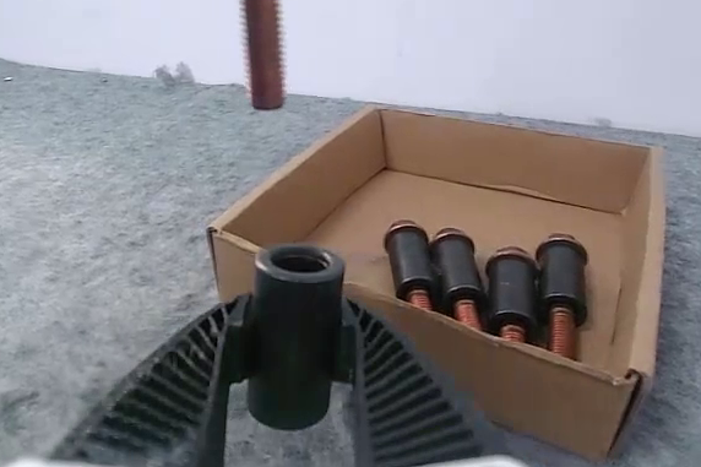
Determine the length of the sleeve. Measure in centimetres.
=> around 4.0 cm
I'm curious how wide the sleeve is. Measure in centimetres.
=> around 1.9 cm
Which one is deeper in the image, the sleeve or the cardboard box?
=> the cardboard box
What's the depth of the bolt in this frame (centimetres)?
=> around 11.6 cm
